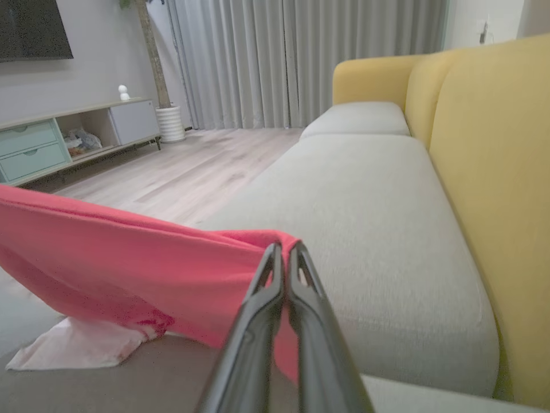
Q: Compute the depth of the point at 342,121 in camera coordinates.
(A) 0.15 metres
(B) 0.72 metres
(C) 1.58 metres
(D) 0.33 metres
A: (C) 1.58 metres
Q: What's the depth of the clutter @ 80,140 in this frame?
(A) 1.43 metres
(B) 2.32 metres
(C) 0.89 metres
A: (B) 2.32 metres
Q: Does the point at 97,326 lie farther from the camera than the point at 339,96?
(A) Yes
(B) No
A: (B) No
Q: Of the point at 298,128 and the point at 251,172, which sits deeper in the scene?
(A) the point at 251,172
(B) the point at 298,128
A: (B) the point at 298,128
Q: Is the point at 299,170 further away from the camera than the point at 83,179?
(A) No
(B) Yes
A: (A) No
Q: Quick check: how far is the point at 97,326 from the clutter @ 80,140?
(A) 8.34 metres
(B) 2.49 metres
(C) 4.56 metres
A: (B) 2.49 metres
